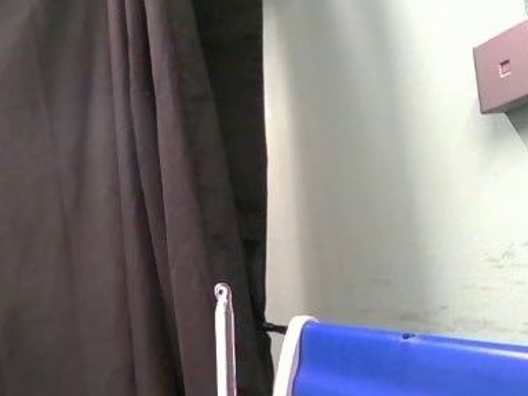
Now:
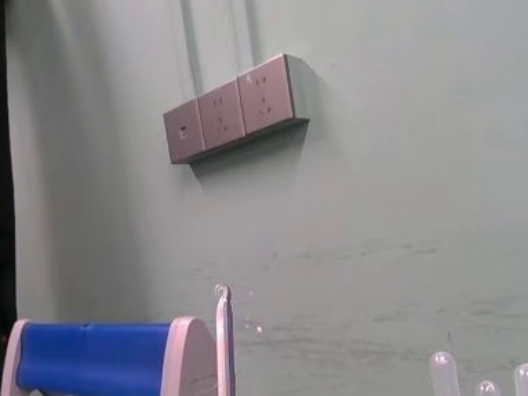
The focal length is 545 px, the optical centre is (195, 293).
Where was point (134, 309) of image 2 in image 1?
[407, 299]
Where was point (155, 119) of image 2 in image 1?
[458, 56]
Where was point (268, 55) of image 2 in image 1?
out of view
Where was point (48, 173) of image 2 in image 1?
[305, 140]
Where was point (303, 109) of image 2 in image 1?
out of view
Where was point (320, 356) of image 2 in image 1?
out of view
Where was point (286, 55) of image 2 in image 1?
out of view
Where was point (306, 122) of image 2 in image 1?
out of view
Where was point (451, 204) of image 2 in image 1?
out of view
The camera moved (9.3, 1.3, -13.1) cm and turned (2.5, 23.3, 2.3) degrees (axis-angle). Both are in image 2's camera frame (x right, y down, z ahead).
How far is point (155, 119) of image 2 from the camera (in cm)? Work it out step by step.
Match in image 1: (458, 56)
Lens distortion: small
Without the rotation = (458, 56) rotated by (-2.5, -23.3, -2.3) degrees = (208, 100)
Shift in x = 208 - 155 = 53 px
Pixels from centre = 208 - 195 = 13 px
Depth = (focal length · move right - pixels from centre · move ahead) / shift = (545 · 9.3 - 13 · (-13.1)) / 53 = (5068.5 - (-170.3)) / 53 = 5238.8 / 53 = 98.8 cm
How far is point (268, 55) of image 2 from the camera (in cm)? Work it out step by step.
Match in image 1: out of view, so can't triangulate
Depth by eye ≈ 78.3 cm
